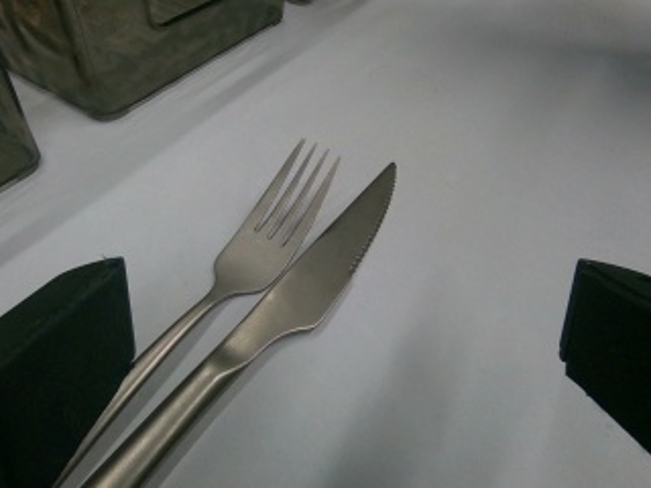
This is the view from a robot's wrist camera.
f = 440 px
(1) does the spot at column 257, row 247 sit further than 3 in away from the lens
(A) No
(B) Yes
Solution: (B)
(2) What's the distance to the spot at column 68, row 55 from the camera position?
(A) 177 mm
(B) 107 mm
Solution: (A)
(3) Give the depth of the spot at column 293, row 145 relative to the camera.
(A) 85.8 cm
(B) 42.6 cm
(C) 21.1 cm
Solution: (C)
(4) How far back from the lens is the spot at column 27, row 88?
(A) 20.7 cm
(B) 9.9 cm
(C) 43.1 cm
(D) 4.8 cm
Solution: (A)
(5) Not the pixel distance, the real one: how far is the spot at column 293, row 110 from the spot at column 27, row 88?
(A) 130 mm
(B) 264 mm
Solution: (A)
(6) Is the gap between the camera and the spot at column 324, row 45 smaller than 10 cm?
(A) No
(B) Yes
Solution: (A)
